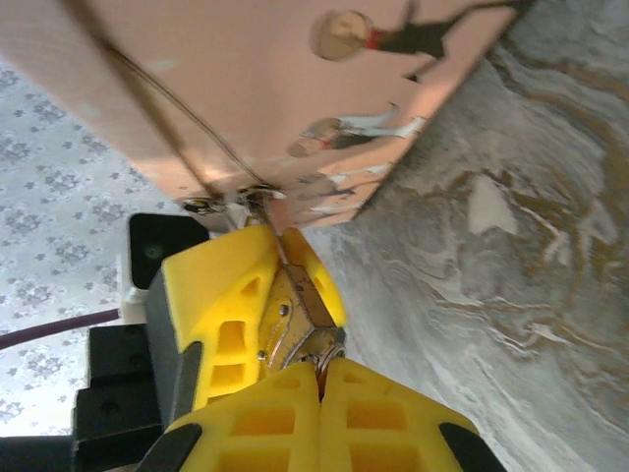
Is the padlock at 293,329 sitting within 2 centimeters of the gripper's centerline? Answer in JSON. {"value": true}
Is the direct distance between the key at 321,370 and the gripper's fingertips over 2 centimeters? Answer in JSON. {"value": false}
